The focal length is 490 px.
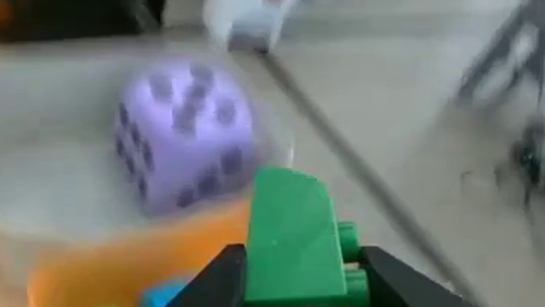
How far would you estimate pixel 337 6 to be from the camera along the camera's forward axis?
8.860 ft

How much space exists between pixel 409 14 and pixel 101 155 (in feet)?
9.504

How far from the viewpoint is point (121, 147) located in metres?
0.335

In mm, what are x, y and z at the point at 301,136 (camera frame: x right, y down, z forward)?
(105, -59, 1813)

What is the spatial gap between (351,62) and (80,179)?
2.078 metres

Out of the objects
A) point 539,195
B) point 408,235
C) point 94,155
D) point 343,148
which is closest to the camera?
point 94,155

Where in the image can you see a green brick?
(293, 279)

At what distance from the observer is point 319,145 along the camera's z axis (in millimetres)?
1809

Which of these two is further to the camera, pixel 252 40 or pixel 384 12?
pixel 384 12

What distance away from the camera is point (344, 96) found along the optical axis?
2.104m

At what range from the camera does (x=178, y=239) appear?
296mm

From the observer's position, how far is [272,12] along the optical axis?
6.693 ft

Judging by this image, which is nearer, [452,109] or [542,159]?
[542,159]

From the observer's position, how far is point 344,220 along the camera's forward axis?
5.220ft

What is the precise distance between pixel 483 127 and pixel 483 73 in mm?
268

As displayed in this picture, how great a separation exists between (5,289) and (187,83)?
177 mm

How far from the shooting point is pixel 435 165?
197.9 centimetres

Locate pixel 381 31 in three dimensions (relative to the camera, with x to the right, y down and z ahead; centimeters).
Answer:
(58.5, -65.6, 268.6)
